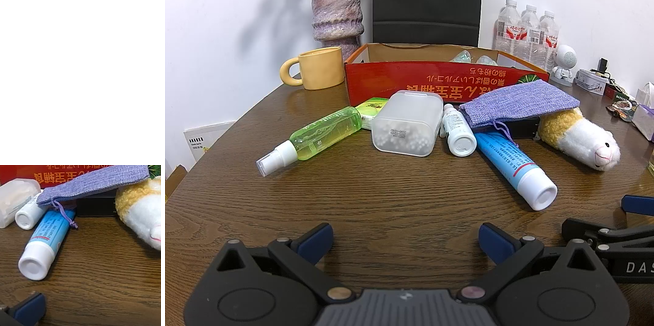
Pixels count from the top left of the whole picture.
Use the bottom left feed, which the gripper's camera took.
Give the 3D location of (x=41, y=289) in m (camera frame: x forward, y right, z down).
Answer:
(0.174, -0.035, 0.039)

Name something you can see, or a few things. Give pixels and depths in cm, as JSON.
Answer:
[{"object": "red cardboard box", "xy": [68, 167], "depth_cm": 32.5}, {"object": "purple cloth pouch", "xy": [92, 184], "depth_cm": 21.8}, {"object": "black box", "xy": [96, 207], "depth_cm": 25.3}, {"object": "small white bottle", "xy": [28, 215], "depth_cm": 24.0}, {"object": "blue tube", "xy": [47, 239], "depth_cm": 19.0}, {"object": "frosted plastic case", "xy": [7, 205], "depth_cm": 25.6}]

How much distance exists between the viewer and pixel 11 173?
14.10 inches

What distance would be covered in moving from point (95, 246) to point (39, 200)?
97 mm

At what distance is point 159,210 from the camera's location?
0.565 feet

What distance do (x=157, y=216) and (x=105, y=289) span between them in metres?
0.080

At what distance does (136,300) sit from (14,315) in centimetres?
10.0

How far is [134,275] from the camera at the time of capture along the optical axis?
0.176 meters

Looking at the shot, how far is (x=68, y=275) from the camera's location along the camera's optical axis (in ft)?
0.605

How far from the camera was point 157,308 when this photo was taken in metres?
0.145

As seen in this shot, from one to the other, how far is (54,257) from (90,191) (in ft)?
0.267

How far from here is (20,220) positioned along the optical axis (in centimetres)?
24.8

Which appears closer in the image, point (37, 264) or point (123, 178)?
point (37, 264)

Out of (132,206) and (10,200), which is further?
(10,200)

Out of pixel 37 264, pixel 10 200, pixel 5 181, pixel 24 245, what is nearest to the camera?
pixel 37 264

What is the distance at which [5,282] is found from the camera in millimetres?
184

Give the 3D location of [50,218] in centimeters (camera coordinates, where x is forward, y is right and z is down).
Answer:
(23.3, -3.6, -3.1)

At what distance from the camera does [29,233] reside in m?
0.248
